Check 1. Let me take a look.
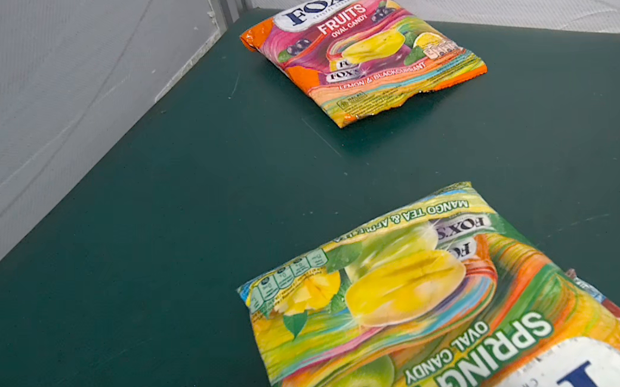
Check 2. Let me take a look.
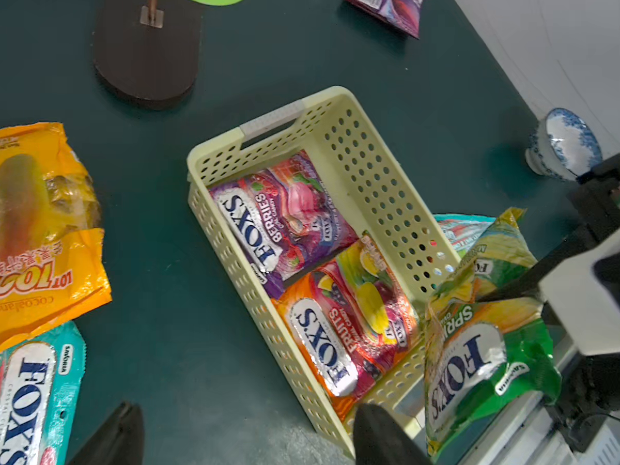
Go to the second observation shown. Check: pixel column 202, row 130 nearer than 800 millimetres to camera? Yep.
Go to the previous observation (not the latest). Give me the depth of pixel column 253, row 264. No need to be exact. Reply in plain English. From the lens, pixel column 253, row 264 is about 219 millimetres away.
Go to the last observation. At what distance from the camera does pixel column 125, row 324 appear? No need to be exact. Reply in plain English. The depth at pixel column 125, row 324 is 298 millimetres.
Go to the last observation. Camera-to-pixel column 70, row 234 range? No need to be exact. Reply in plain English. The distance between the lens and pixel column 70, row 234 is 253 millimetres.
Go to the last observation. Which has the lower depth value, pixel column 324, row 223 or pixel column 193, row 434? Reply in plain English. Of the two, pixel column 324, row 223 and pixel column 193, row 434, the one nearest the camera is pixel column 193, row 434.
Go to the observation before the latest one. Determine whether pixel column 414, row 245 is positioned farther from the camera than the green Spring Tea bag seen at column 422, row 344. Yep.
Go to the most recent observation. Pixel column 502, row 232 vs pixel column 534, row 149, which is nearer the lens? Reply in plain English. From the camera's viewpoint, the closer of pixel column 502, row 232 and pixel column 534, row 149 is pixel column 502, row 232.
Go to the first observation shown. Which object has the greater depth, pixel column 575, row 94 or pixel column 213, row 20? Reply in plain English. Comparing pixel column 213, row 20 and pixel column 575, row 94, the more distant object is pixel column 213, row 20.
